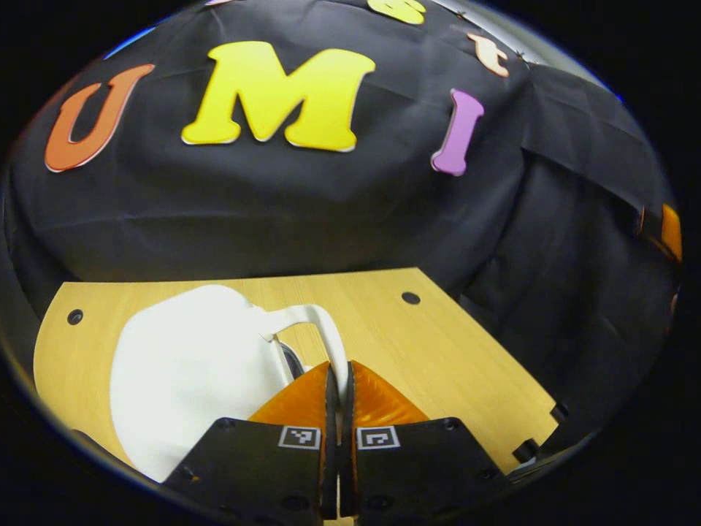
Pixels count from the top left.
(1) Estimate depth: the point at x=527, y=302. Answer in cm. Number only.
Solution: 69.9
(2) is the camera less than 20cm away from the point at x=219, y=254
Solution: no
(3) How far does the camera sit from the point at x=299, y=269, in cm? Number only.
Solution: 55.1
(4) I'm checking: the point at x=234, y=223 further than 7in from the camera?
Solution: yes
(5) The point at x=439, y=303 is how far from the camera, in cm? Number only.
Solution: 59.2
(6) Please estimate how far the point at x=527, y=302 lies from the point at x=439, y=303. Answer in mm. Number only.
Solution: 464
